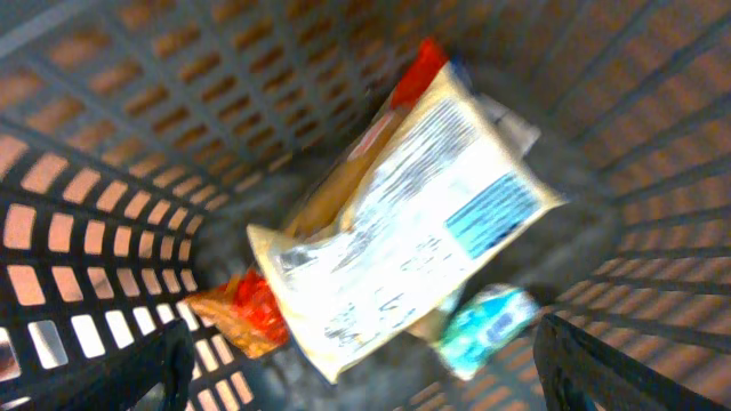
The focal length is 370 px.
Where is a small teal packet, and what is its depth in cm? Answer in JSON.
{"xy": [486, 325], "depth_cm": 26.9}
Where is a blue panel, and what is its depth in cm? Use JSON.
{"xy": [491, 217], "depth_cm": 24.2}
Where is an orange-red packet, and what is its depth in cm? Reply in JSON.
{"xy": [246, 314], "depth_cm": 27.9}
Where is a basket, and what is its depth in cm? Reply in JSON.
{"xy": [104, 171], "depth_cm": 23.5}
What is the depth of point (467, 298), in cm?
31.9
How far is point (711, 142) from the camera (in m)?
0.227
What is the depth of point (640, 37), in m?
0.231
